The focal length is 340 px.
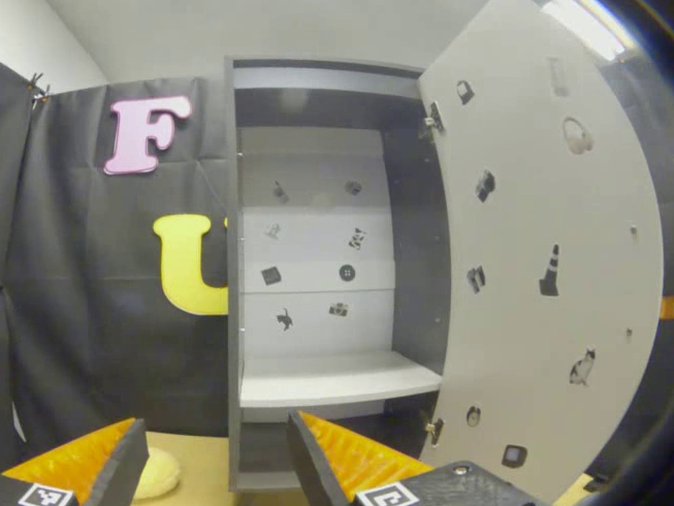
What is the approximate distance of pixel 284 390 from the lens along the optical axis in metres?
0.475

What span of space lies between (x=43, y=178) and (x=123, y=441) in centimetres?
102.0

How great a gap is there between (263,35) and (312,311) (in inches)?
85.59

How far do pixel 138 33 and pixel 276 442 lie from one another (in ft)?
8.644

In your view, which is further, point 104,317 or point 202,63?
point 202,63

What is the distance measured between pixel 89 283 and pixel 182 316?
280 mm

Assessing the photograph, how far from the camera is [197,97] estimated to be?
0.901 m

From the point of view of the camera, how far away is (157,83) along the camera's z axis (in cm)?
86.9

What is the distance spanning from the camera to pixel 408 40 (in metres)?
1.910

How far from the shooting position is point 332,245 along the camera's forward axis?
743mm

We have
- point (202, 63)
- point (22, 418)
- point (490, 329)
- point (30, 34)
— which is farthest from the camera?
point (202, 63)

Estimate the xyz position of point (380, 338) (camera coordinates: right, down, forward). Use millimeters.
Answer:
(111, 219, 748)

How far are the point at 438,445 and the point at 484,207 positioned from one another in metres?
0.417

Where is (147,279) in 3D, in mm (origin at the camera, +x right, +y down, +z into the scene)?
(-478, 78, 736)

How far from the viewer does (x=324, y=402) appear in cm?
45.2

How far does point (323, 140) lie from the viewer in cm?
77.0

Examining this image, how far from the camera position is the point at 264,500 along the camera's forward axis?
1.510 ft

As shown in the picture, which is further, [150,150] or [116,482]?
[150,150]

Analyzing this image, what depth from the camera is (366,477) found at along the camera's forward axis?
9.1 cm

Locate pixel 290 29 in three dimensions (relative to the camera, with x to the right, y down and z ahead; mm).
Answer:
(-138, -1722, 1778)

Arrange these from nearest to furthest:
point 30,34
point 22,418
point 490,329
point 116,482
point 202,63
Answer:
point 116,482 → point 490,329 → point 22,418 → point 30,34 → point 202,63

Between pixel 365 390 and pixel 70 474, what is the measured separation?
18.62 inches
